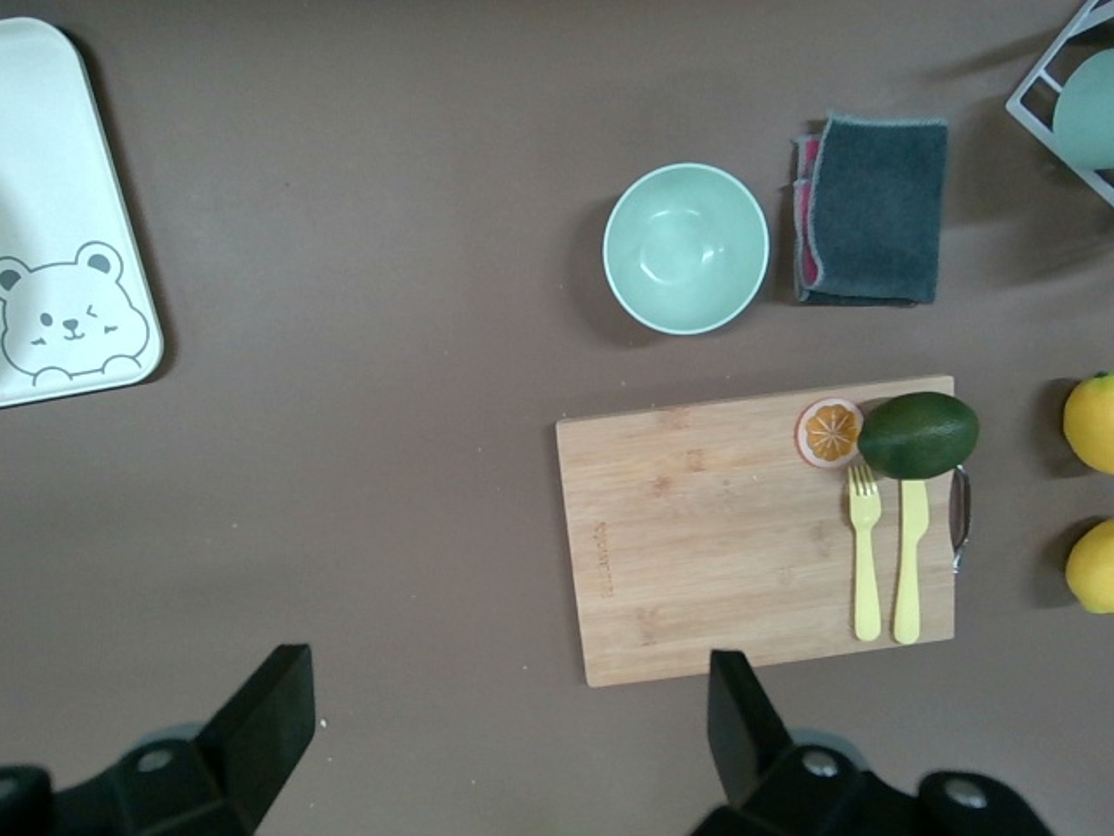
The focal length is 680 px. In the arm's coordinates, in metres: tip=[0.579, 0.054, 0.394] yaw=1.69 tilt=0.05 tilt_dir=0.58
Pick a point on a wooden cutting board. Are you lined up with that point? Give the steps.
Wooden cutting board: pixel (731, 533)
Spot straight below the gripper: (533, 418)
Error right in the picture ~ 0.164 m
Error up in the picture ~ -0.099 m
Picture right, in the arm's axes = (cos(yaw), sin(yaw)) = (cos(1.69), sin(1.69)) = (-0.119, 0.993)
Picture up, in the arm's axes = (-sin(yaw), cos(yaw)) = (-0.993, -0.119)
Move = error right * picture right + error up * picture up = 0.164 * (-0.119, 0.993) + (-0.099) * (-0.993, -0.119) = (0.079, 0.175) m
Target = tip + move = (0.579, 0.054) + (0.079, 0.175) = (0.658, 0.229) m
Length of the move = sqrt(0.079**2 + 0.175**2) = 0.192 m
Lined up (within 0.02 m)? 0.192 >= 0.02, so no
